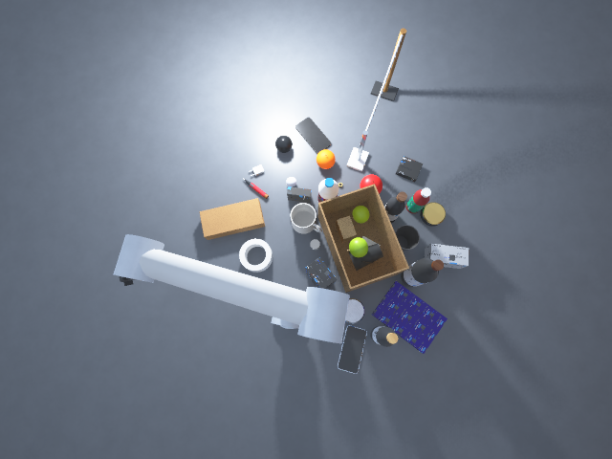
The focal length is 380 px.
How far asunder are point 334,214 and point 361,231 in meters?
0.12

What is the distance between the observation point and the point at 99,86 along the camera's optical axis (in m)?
1.56

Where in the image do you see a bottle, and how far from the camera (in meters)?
[395, 206], 1.239 meters

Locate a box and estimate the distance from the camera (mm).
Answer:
[345,229], 1327 mm

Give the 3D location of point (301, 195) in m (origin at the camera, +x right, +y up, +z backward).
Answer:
(-0.015, 0.122, -1.356)

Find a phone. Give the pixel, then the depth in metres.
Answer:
[352, 349], 1.293 metres

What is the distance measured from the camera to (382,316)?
4.296ft

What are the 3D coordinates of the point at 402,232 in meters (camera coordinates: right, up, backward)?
(0.346, -0.012, -1.357)

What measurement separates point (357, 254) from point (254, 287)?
492 millimetres

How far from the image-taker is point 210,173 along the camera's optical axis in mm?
1461

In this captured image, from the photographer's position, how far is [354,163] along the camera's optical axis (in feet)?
4.74

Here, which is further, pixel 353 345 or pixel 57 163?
pixel 57 163

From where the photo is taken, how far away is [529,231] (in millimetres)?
1386

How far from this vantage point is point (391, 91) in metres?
1.51

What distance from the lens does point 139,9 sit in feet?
5.40

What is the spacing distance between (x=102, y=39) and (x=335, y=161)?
1.14 meters

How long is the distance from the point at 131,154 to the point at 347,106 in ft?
2.89

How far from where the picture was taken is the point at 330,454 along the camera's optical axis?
48.29 inches

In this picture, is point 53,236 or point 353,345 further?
point 53,236
